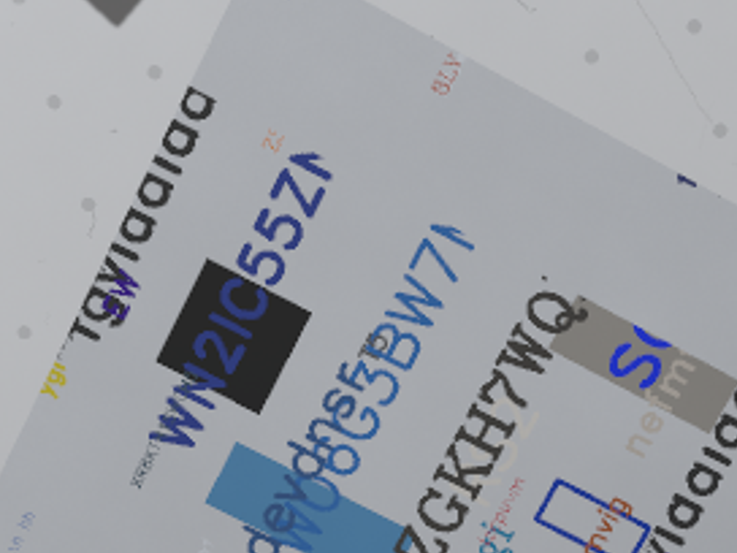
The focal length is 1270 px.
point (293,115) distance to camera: 25.2 cm
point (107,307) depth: 25.9 cm
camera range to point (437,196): 25.2 cm
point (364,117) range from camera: 25.1 cm
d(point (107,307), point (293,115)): 5.4 cm
